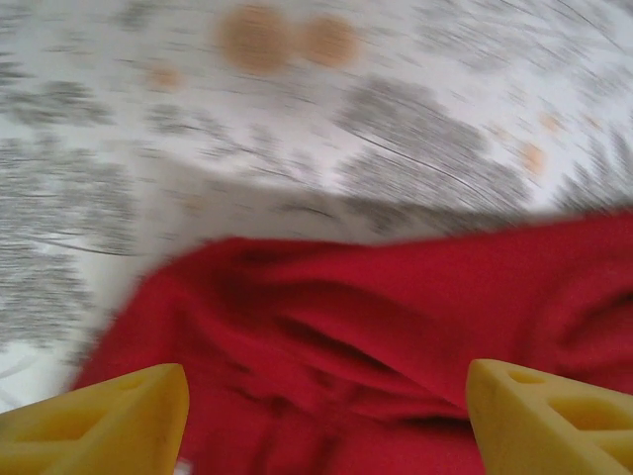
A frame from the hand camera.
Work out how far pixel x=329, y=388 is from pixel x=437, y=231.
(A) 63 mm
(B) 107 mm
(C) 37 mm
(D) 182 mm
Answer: (B) 107 mm
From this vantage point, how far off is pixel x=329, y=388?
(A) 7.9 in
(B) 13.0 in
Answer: (A) 7.9 in
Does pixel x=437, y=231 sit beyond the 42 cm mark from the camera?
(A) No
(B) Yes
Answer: (A) No
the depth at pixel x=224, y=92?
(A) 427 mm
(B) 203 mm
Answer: (B) 203 mm
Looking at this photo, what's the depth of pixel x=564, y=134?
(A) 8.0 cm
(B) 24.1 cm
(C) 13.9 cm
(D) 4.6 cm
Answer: (B) 24.1 cm
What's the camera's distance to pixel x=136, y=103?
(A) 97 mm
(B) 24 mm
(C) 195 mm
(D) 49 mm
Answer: (C) 195 mm
